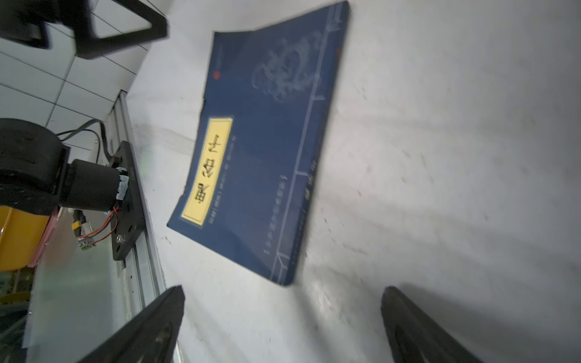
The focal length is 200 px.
left/right shift for the yellow label at (198,203): left by 7.6 centimeters
